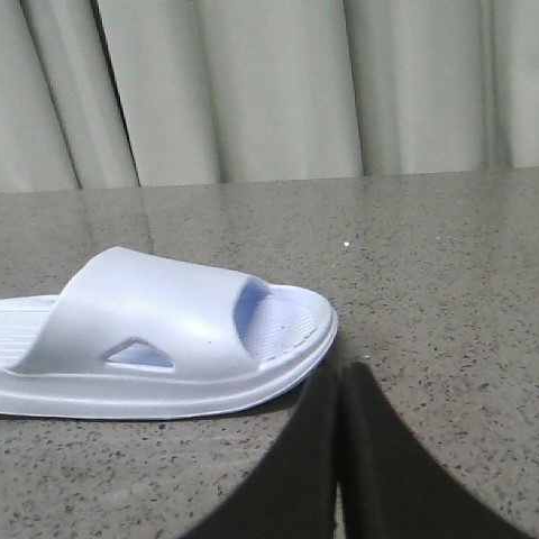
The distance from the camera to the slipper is 0.247 m.
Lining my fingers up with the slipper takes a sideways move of 0.085 m to the left.
